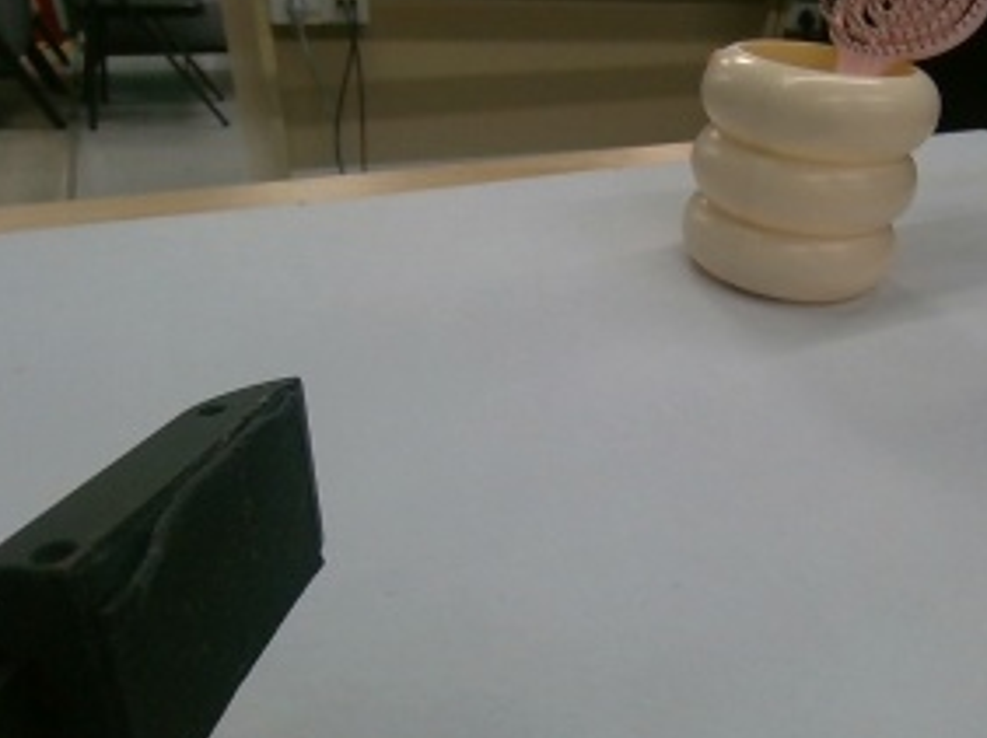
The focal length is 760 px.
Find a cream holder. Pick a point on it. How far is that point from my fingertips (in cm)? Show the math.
Where the fingertips would meet: at (677, 405), depth: about 11.2 cm
Cream holder: at (803, 155), depth: about 31.2 cm
Forward = object depth - fingertip depth = 31.2 - 11.2 = 20.0 cm
Right of the fingertips: about 7.0 cm
Down from the fingertips: about -9.9 cm
Distance = sqrt(forward^2 + right^2 + down^2) = sqrt(20.0^2 + 7.0^2 + (-9.9)^2) = 23.4 cm
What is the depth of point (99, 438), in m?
0.23
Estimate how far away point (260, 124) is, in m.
1.57
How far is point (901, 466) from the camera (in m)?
0.26
